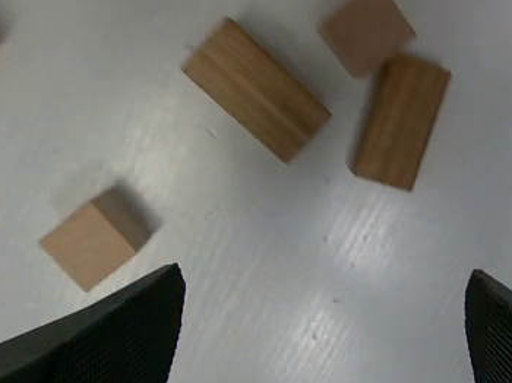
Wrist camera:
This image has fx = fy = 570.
To place the tan bar at the small tan cube at x=94, y=239, the robot would have to move it horizontally to the left in the image.
The tan bar is the target; the vertical direction the small tan cube at x=94, y=239 needs to travel in the image is up.
